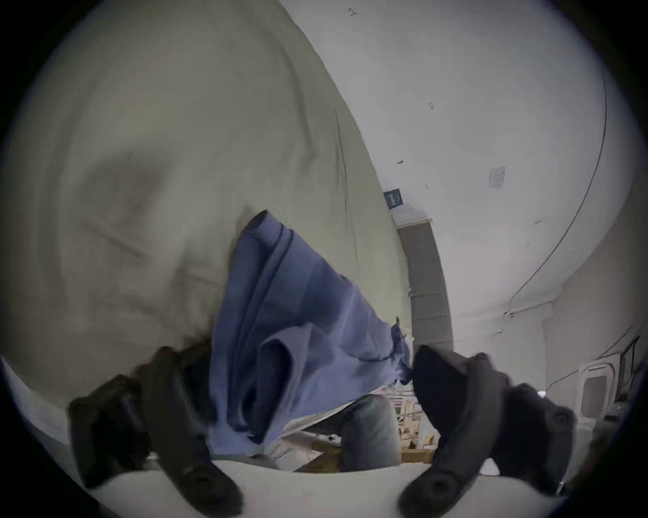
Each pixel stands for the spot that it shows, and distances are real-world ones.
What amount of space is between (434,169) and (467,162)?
271mm

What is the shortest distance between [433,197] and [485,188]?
0.491 metres

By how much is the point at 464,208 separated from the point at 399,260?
96.3cm

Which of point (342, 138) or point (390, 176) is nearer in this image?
point (342, 138)

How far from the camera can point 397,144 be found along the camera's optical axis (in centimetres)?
100.8

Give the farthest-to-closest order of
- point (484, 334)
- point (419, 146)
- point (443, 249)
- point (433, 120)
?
1. point (484, 334)
2. point (443, 249)
3. point (419, 146)
4. point (433, 120)

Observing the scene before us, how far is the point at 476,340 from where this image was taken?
294.3cm

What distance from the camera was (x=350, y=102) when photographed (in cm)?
81.0

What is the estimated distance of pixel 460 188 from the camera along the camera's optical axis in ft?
3.931

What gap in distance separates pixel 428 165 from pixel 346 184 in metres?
1.106

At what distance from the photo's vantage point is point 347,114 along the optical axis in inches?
27.52

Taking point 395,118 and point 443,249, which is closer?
point 395,118

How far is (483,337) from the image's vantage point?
287.9 centimetres

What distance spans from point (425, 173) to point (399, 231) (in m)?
0.535

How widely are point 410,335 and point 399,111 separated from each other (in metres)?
1.318

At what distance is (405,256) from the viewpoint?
1.385 m

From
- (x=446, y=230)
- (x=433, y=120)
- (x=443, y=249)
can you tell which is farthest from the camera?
(x=443, y=249)

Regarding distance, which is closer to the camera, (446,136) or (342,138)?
(342,138)

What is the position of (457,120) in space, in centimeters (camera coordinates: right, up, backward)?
(79.9, 84.1, -76.4)

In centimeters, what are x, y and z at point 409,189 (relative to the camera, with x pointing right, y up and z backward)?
(64.3, 53.6, -130.3)

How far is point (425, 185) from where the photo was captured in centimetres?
125.2

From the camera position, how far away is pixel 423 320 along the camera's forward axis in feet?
3.605

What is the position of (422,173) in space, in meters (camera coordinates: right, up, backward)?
(0.698, 0.615, -1.166)
